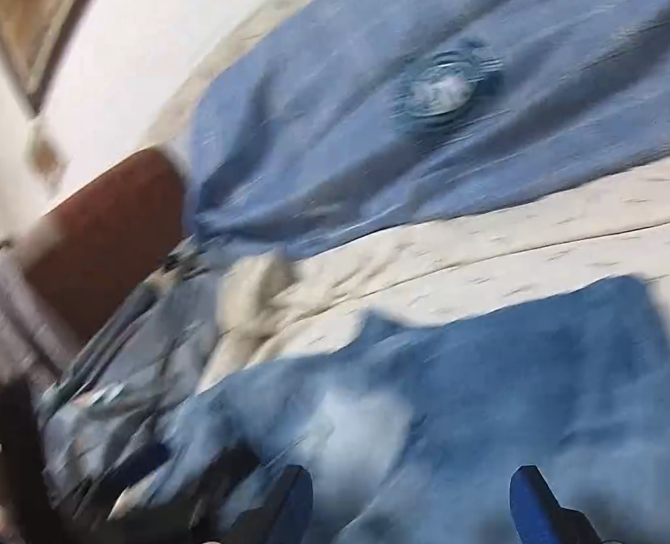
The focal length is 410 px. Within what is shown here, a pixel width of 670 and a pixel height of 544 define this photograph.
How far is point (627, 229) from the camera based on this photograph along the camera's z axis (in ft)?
0.894

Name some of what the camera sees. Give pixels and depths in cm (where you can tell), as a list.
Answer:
- brown headboard [103,215]: 94.0 cm
- jeans [500,399]

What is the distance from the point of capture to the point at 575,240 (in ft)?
1.006

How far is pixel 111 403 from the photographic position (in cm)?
46.6

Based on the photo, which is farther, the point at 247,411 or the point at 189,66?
the point at 189,66

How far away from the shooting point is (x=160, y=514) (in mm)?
136

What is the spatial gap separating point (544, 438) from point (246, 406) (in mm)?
243

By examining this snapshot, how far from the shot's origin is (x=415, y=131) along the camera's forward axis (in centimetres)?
47.1

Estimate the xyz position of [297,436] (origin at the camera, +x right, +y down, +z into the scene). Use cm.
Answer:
(-3.0, 11.8, 27.9)

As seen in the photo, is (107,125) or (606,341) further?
(107,125)

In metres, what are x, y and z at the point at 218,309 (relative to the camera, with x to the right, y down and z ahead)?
(-0.186, 0.053, 0.628)

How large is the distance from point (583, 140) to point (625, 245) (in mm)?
172

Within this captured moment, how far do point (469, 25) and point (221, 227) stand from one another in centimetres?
49.9

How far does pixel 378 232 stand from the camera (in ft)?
1.822

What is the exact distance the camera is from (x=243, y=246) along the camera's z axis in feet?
2.276

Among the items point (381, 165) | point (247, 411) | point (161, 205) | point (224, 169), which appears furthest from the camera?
point (161, 205)

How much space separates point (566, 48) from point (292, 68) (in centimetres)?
39.6

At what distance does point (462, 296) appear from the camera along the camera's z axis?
0.339 m
